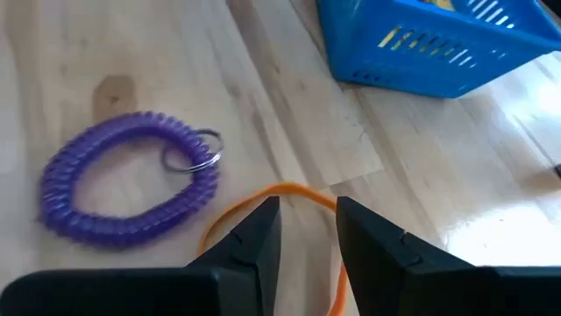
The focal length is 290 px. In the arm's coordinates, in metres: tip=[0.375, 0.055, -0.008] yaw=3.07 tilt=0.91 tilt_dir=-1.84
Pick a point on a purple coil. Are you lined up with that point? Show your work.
Purple coil: pixel (106, 232)
Where the gripper would land if it went straight down: (307, 212)
Gap right in the image ≈ -0.068 m
Gap up in the image ≈ -0.015 m
Image right, in the arm's axes = (cos(yaw), sin(yaw)) = (cos(3.07), sin(3.07)) = (-0.997, 0.072)
Image up, in the arm's axes = (-sin(yaw), cos(yaw)) = (-0.072, -0.997)
Move = gap right * image right + gap up * image up = -0.068 * (-0.997, 0.072) + (-0.015) * (-0.072, -0.997) = (0.069, 0.010) m
Goal = tip + move = (0.375, 0.055) + (0.069, 0.010) = (0.444, 0.065) m
Distance to move = sqrt(0.069^2 + 0.010^2) = 0.070 m
Lined up (within 0.02 m)? 0.070 >= 0.02, so no
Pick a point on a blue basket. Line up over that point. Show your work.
Blue basket: pixel (406, 45)
Where the gripper would land if it went straight down: (307, 212)
Gap right in the image ≈ 0.039 m
Gap up in the image ≈ 0.071 m
Image right, in the arm's axes = (cos(yaw), sin(yaw)) = (cos(3.07), sin(3.07)) = (-0.997, 0.072)
Image up, in the arm's axes = (-sin(yaw), cos(yaw)) = (-0.072, -0.997)
Move = gap right * image right + gap up * image up = 0.039 * (-0.997, 0.072) + 0.071 * (-0.072, -0.997) = (-0.044, -0.068) m
Goal = tip + move = (0.375, 0.055) + (-0.044, -0.068) = (0.331, -0.013) m
Distance to move = sqrt((-0.044)^2 + (-0.068)^2) = 0.081 m
Already lined up (within 0.02 m)? 0.081 >= 0.02, so no
